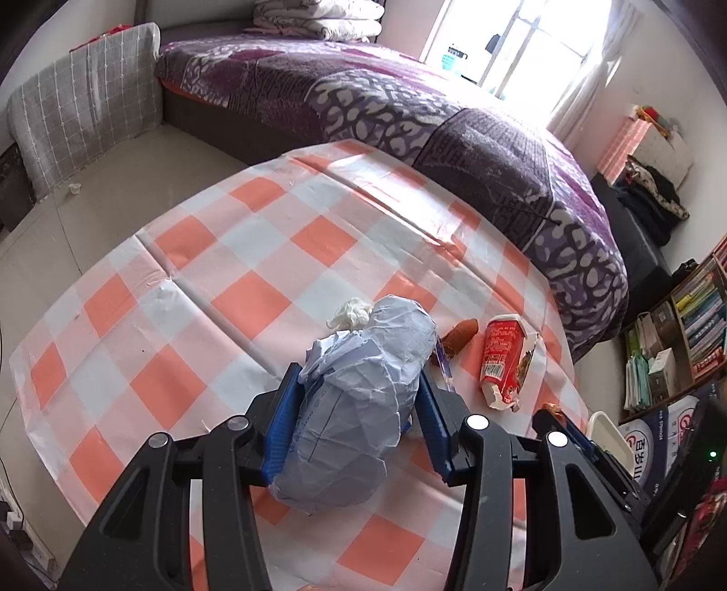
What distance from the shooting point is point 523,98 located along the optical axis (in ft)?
5.192

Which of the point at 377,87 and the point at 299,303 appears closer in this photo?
the point at 299,303

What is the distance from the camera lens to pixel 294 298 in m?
0.263

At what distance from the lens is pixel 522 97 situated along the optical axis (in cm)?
158.2

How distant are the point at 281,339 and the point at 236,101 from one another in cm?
71.1

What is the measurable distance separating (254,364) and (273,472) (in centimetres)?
16.7

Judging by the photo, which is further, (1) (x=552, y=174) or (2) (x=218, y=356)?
(1) (x=552, y=174)

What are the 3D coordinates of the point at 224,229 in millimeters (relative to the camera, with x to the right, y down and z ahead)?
(-149, -79, 280)

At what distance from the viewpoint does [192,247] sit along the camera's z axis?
0.258 m

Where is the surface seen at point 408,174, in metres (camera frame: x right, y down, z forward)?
(0.087, -0.219, 0.443)

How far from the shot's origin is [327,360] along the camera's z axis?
0.098m

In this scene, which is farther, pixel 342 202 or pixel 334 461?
pixel 342 202

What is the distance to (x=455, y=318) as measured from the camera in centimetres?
30.2

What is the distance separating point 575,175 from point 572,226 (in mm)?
520

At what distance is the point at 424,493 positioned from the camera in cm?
19.4

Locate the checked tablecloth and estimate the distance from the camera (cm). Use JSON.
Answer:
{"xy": [191, 255], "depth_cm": 25.3}

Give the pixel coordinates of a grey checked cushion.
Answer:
(87, 105)

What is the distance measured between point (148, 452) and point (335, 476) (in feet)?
0.205

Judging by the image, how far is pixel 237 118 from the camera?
2.002 feet
